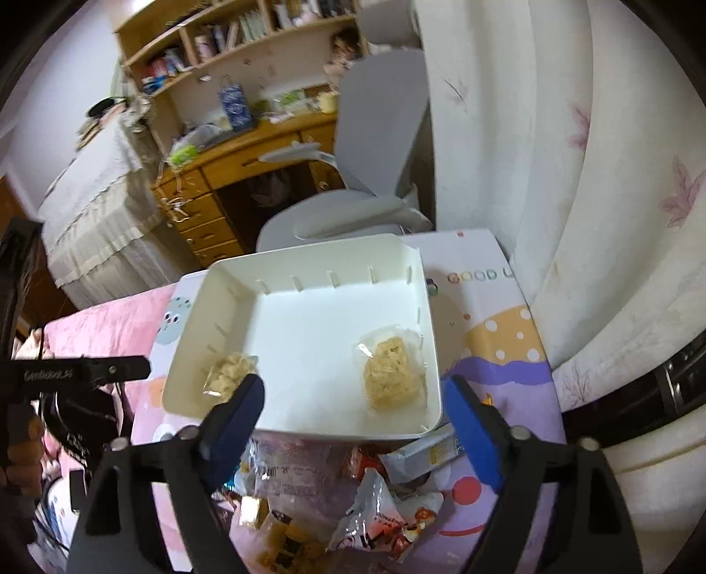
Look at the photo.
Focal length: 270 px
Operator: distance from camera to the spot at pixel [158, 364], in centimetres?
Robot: Approximately 39.8 centimetres
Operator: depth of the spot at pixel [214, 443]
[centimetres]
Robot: Approximately 6.6 centimetres
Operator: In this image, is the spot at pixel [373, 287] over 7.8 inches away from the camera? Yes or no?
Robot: Yes
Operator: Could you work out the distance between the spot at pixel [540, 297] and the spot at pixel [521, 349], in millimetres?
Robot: Approximately 72 millimetres
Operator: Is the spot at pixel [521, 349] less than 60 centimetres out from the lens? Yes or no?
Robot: Yes
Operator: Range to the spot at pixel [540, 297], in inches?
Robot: Approximately 11.5 inches
